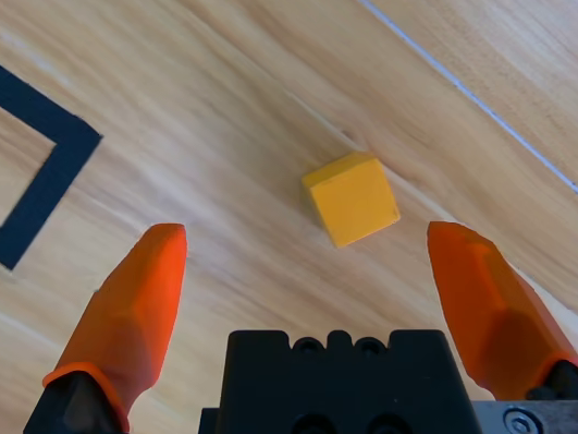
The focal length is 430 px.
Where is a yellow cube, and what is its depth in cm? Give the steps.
Pixel: (349, 191)
Edge pixels: (319, 213), (387, 181)
Size in the image = sqrt((387 - 319)^2 + (213 - 181)^2) = 75 px
True size: about 4.0 cm
Depth = focal length * true size / size in the image = 430 * 4.0 / 75 = 22.9 cm
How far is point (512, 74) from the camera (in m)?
0.26
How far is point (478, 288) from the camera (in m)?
0.11
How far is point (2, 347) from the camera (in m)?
0.27
